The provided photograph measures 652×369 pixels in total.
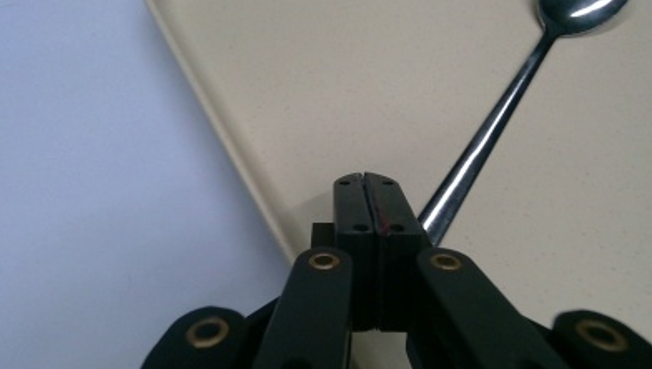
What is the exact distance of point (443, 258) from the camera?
0.241 feet

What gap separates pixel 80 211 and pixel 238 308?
6.5 centimetres

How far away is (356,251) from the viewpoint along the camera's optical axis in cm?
7.8

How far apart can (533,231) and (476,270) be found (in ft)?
0.160

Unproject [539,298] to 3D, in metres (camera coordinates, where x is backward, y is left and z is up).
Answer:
(-0.091, -0.054, -0.029)

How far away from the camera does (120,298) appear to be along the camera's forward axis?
10.9 cm

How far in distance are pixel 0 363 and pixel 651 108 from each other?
238 millimetres

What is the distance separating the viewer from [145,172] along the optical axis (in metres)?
0.128

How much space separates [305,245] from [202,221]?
0.038 m

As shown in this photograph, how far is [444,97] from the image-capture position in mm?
142

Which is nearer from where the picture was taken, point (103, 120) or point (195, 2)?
point (103, 120)

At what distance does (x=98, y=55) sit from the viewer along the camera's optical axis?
0.153 meters

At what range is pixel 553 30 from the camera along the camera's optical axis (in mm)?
160

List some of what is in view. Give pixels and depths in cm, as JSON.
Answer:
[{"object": "spoon handle", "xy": [483, 128], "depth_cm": 13.6}]

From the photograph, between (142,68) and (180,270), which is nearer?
(180,270)

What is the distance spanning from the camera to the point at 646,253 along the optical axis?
0.378 feet

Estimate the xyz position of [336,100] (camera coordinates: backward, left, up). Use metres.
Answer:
(-0.140, -0.004, 0.033)

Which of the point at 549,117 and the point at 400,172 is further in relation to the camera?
the point at 549,117
